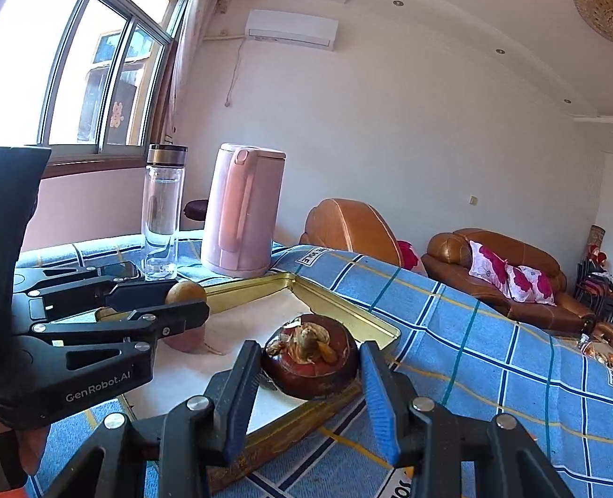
How far into the scene is the surface at x=181, y=91, counting from the camera? Answer: 6.3 ft
Tell me: the surface at x=541, y=184 or the surface at x=193, y=41, which is nearer the camera? Answer: the surface at x=193, y=41
So how far away from us is the surface at x=550, y=308 in this picture? Answer: 6.5 ft
is the surface at x=467, y=395 more distant from the lens than the surface at x=500, y=192
(yes/no) Answer: no
Tell me the distance from the viewpoint to the surface at x=360, y=123. Answer: 7.8 ft
Distance between the surface at x=550, y=308 and the surface at x=193, y=41 please Answer: 12.8 ft
Please give distance of the surface at x=467, y=395 from the surface at x=360, y=123. Answer: 8.2 ft
